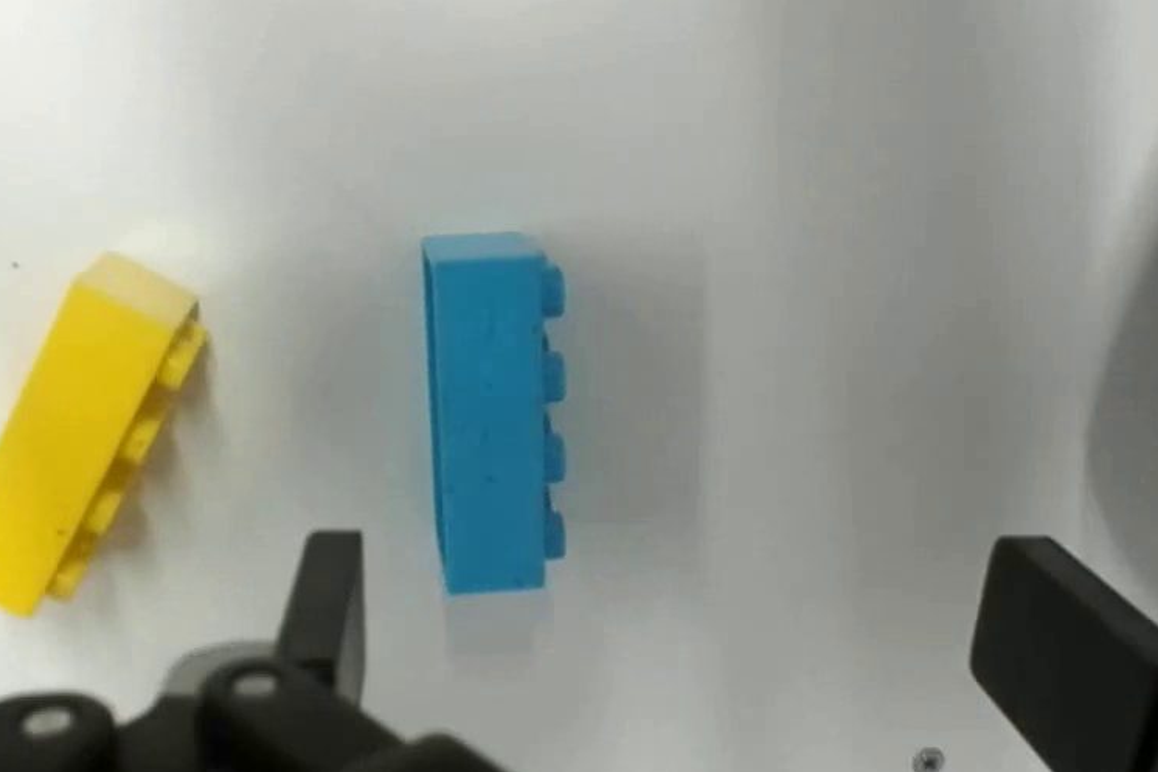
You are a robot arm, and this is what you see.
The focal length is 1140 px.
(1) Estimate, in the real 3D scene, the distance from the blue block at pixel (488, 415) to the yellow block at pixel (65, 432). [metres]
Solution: 0.075
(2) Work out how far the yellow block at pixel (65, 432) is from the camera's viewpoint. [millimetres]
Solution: 203
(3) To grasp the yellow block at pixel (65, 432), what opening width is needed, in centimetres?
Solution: 2.5
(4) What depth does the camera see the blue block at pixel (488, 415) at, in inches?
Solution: 8.1
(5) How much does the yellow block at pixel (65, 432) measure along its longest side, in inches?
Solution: 2.7
